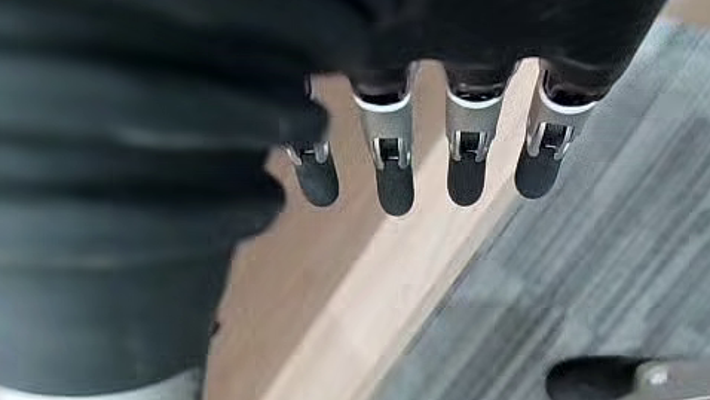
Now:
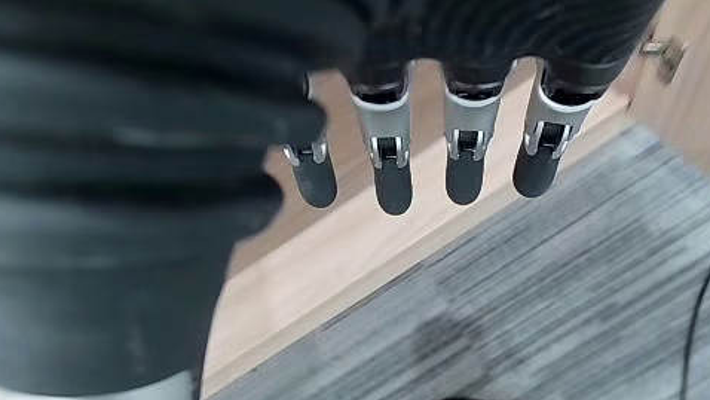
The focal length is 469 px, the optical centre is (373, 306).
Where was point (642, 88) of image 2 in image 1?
out of view
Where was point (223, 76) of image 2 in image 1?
on the gripper
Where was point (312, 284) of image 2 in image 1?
[382, 314]
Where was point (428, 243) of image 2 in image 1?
[480, 226]
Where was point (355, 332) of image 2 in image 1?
[440, 343]
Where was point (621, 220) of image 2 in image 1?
[675, 121]
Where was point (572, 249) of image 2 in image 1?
[634, 171]
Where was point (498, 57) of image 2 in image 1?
on the gripper
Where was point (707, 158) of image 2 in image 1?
out of view
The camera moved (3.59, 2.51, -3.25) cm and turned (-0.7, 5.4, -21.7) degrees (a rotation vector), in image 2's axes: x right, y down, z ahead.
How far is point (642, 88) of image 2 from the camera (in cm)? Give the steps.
In image 1: out of view, so can't triangulate
Depth by eye ≈ 56.0 cm
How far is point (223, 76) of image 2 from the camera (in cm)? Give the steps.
In image 1: it moves with the camera, so can't triangulate
Depth by eye ≈ 5.1 cm
